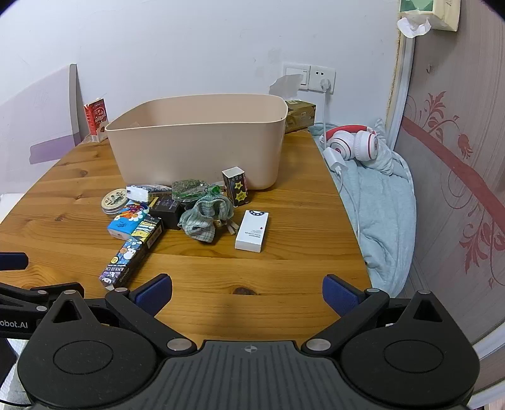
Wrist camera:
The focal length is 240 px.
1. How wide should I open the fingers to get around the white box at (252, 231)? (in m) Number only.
0.031
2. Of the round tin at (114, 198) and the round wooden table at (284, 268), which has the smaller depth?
round wooden table
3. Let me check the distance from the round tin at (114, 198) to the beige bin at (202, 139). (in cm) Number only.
17.4
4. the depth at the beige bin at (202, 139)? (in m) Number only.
0.302
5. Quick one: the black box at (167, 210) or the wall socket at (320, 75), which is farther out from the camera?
wall socket
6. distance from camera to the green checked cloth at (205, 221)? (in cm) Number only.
26.7
